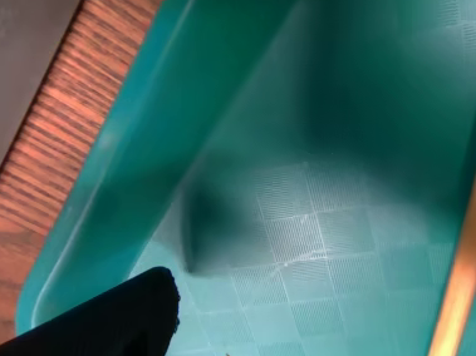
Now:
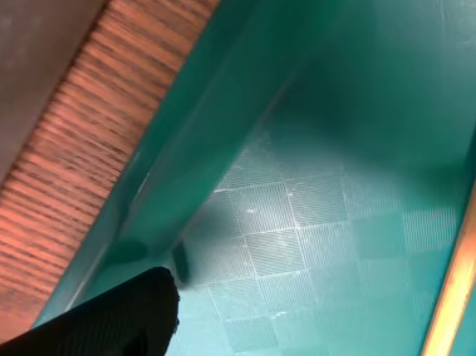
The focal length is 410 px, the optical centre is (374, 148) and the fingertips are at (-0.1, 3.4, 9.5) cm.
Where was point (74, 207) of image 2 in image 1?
[88, 143]
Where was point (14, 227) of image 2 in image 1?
[33, 164]
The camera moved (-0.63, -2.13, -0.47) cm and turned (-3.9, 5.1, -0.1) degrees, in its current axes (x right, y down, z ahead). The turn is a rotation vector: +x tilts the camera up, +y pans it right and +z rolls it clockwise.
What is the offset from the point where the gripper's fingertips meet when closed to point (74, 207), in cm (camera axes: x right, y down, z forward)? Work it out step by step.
Match in image 1: (88, 143)
Lens distortion: small
Corrected for the turn = (88, 143) rotated by (3.9, -5.1, 0.1) degrees = (29, 113)
Parallax in y = 113 - 207 = -94 px
Pixels from centre = 113 - 148 = -35 px
Depth = (focal length * move down - pixels from centre * move ahead) / parallax = (410 * (-2.13) - (-35) * (-0.47)) / (-94) = (-873.3 - 16.45) / (-94) = -889.75 / (-94) = 9.5 cm
Right of the camera = (x - centre x) * depth / focal length = (74 - 374) * 9.5 / 410 = -7.0 cm
Down from the camera = (y - centre y) * depth / focal length = (207 - 148) * 9.5 / 410 = 1.4 cm
From the fingertips = (right, down, depth) - fingertips = (-7.0, 1.4, 9.5) - (-0.1, 3.4, 9.5) = (-6.9, -2.0, 0.0) cm
Is that point where the fingertips would close? no
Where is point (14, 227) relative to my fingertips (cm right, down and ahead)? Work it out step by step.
Match in image 1: (33, 164)
Lens distortion: small
Corrected for the turn = (33, 164) rotated by (3.9, -5.1, 0.1) degrees = (-34, 136)
Parallax in y = 136 - 227 = -91 px
Pixels from centre = 136 - 148 = -12 px
Depth = (focal length * move down - pixels from centre * move ahead) / parallax = (410 * (-2.13) - (-12) * (-0.47)) / (-91) = (-873.3 - 5.64) / (-91) = -878.94 / (-91) = 9.7 cm
Right of the camera = (x - centre x) * depth / focal length = (14 - 374) * 9.7 / 410 = -8.5 cm
Down from the camera = (y - centre y) * depth / focal length = (227 - 148) * 9.7 / 410 = 1.9 cm
From the fingertips = (right, down, depth) - fingertips = (-8.5, 1.9, 9.7) - (-0.1, 3.4, 9.5) = (-8.4, -1.5, 0.2) cm
Is that point where the fingertips would close? no
